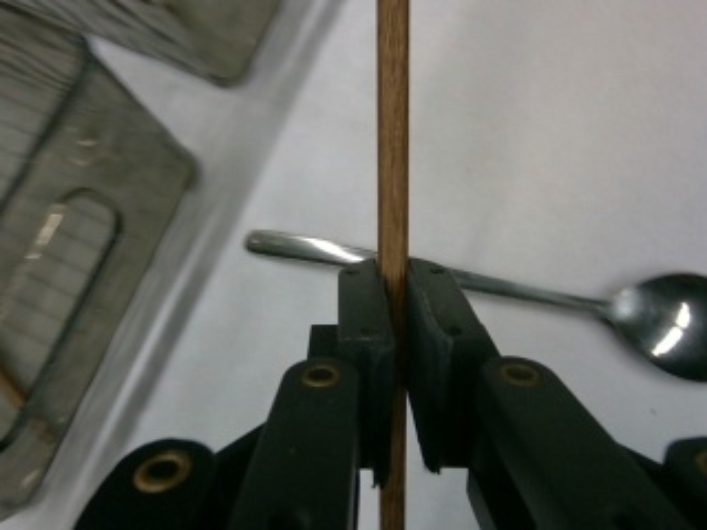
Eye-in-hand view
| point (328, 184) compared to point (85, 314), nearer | point (85, 314) |
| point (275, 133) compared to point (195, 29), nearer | point (195, 29) |
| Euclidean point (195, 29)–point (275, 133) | 4.7 centimetres |
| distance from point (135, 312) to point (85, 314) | 2.7 centimetres |
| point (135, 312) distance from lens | 18.1 centimetres |
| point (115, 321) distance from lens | 17.5 centimetres |
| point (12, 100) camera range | 20.0 centimetres |
